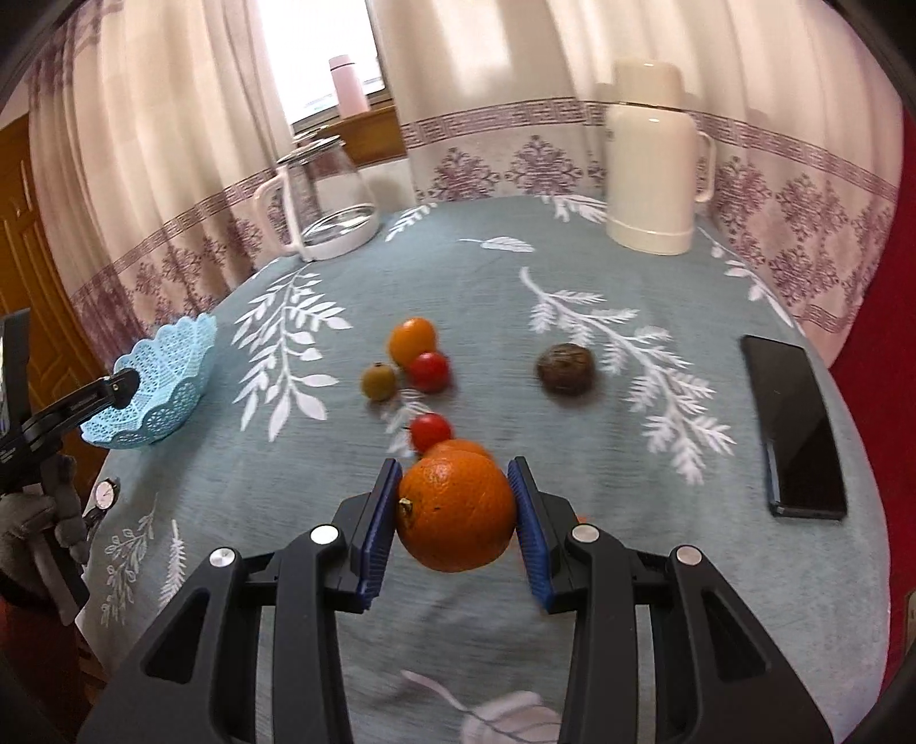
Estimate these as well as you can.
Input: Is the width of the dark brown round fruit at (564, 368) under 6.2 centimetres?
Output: Yes
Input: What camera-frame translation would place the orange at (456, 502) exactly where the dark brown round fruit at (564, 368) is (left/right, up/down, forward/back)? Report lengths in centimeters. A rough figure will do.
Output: Right by 7 centimetres, up by 4 centimetres, forward by 13 centimetres
